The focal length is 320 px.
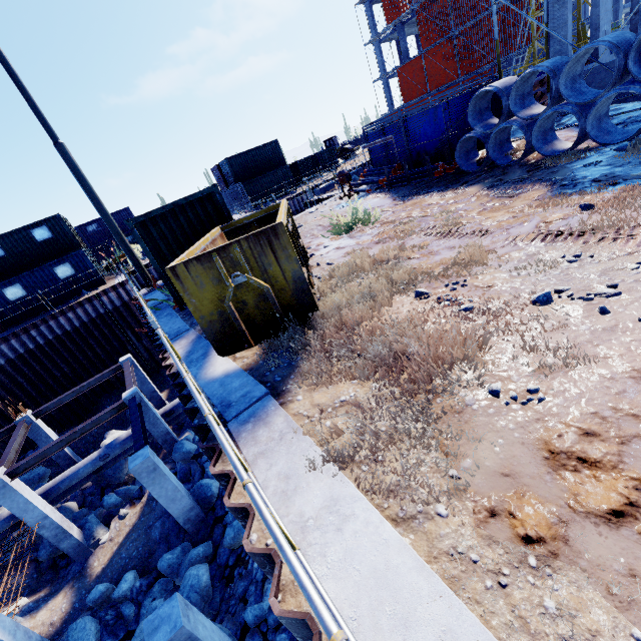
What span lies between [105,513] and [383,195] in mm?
18703

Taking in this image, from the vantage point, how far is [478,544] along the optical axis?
6.34 feet

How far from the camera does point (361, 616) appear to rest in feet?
5.98

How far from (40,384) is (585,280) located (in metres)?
25.6

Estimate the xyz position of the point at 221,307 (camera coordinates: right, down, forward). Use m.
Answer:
(-1.54, -0.20, 5.01)

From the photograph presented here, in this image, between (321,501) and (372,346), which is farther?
(372,346)

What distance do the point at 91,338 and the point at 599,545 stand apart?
24.4 metres

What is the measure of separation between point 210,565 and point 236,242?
971cm

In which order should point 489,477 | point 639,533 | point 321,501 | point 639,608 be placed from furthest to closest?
point 321,501 > point 489,477 > point 639,533 > point 639,608

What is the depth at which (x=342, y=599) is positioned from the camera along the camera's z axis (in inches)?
75.7

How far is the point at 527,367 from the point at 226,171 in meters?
35.1

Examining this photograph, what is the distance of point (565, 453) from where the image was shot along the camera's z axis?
216 cm

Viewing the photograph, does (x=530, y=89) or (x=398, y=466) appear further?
(x=530, y=89)

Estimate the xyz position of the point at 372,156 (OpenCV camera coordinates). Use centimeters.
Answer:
(278, -883, 1728)

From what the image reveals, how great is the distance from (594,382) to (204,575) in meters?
9.92

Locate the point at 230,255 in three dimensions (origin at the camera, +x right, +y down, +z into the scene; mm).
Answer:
(-1307, -942, 4672)

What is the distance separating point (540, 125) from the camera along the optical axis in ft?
29.0

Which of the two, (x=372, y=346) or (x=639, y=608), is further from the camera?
(x=372, y=346)

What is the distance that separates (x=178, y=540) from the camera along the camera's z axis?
35.6 feet

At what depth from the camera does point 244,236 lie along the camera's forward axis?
4574 millimetres

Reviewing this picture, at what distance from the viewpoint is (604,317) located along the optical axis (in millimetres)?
3115

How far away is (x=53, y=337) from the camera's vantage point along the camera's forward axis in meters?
19.2

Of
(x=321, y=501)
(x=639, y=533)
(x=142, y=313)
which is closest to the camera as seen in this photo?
(x=639, y=533)
